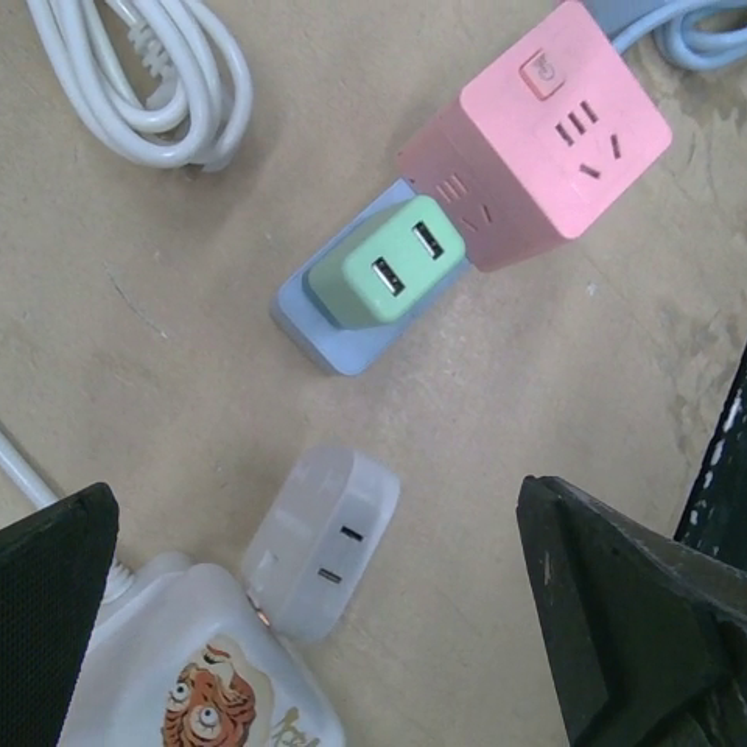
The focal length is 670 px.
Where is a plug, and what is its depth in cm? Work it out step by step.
Position in the image: (548, 136)
Edges: (478, 76), (598, 217)
Apparent size = √((598 − 478)² + (217 − 76)²) = 185 px
Actual size ≈ 5.8 cm
Depth = focal length × actual size ÷ apparent size = 670 × 5.8 ÷ 185 = 21.0 cm
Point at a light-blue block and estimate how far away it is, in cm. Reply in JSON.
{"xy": [341, 350], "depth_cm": 24.7}
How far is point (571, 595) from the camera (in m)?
0.115
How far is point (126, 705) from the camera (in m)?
0.160
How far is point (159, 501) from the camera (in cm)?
25.2
